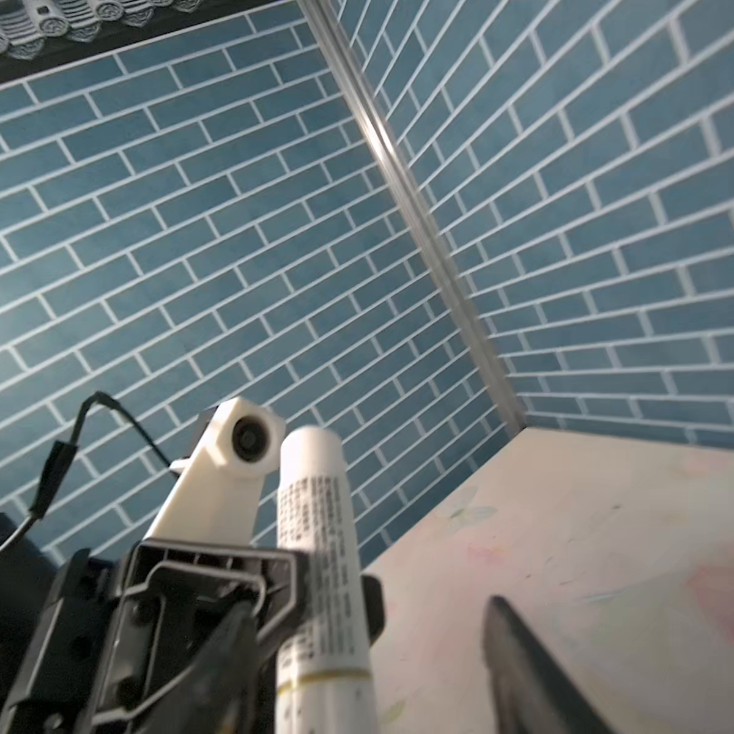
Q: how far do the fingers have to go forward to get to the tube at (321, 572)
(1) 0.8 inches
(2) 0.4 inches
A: (1)
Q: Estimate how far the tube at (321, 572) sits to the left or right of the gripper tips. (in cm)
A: Left by 1.1 centimeters
